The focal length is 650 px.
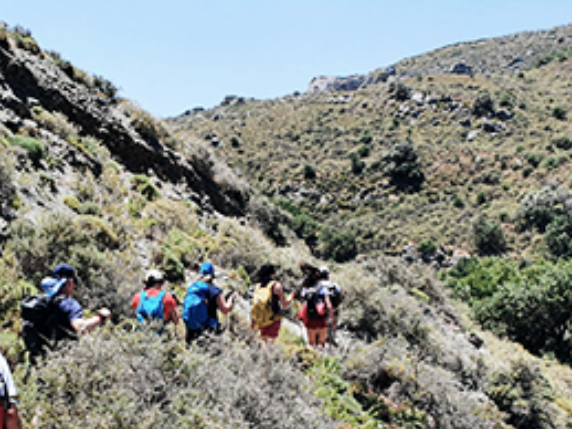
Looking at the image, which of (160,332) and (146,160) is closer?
(160,332)

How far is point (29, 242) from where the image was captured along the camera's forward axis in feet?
42.4

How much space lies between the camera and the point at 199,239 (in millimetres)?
19755

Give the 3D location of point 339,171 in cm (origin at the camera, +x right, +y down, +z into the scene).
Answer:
(528, -425, 7029)

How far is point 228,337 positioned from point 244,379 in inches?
46.0

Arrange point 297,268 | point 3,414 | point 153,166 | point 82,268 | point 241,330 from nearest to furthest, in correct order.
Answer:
1. point 3,414
2. point 241,330
3. point 82,268
4. point 297,268
5. point 153,166

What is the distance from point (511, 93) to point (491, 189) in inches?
789

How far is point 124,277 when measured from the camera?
1248 centimetres

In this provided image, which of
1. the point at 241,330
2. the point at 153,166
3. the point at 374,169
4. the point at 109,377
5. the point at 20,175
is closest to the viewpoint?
the point at 109,377

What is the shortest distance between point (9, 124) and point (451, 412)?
48.1 ft

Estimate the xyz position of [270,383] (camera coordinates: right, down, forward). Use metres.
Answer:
(-0.21, 2.23, 8.39)

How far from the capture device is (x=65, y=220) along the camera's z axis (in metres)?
13.8

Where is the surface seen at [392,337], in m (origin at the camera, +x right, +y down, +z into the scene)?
(2.35, 2.80, 14.84)

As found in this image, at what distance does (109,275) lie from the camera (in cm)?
1240

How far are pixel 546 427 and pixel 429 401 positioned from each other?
18.3 feet

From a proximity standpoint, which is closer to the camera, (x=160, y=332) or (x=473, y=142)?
(x=160, y=332)

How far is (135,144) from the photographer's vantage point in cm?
2408

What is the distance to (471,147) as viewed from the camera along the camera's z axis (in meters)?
73.9

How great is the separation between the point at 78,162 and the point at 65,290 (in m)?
13.8

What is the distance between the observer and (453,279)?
40.7 metres

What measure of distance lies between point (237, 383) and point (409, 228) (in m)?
55.0

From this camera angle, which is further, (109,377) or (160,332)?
(160,332)

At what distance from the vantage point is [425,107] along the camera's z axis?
268 feet
